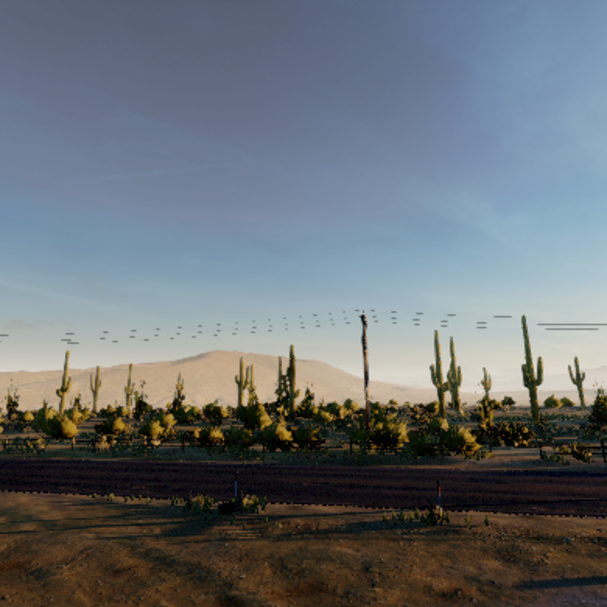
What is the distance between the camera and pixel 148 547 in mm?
13383

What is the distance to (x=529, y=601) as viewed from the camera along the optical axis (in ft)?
34.2

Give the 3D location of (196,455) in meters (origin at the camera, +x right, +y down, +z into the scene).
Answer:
(-6.43, 8.93, 29.82)

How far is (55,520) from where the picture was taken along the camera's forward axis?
1573 centimetres

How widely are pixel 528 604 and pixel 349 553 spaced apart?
4101 millimetres

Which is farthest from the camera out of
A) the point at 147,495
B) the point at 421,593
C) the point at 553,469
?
the point at 553,469

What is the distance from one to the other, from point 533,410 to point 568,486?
30.8 meters

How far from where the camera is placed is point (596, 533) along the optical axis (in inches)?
573

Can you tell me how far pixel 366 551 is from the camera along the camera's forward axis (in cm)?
1307

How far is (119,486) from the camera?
20.5 meters

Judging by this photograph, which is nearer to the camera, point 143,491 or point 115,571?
point 115,571

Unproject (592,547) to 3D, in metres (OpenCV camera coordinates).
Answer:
(7.04, 5.99, 13.49)

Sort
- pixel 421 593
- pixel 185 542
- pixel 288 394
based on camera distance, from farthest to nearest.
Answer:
pixel 288 394, pixel 185 542, pixel 421 593

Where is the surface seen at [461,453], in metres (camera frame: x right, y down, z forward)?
(8.28, 8.02, 28.26)

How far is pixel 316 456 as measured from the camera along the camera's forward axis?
28566 mm

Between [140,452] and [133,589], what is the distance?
67.1ft

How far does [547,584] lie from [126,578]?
8.90m

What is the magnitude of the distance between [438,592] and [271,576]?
3491mm

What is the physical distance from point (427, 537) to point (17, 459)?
2454 cm

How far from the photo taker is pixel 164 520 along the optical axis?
1571 centimetres

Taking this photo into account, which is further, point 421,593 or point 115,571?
point 115,571

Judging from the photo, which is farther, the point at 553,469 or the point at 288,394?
the point at 288,394

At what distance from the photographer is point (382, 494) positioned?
1910 cm
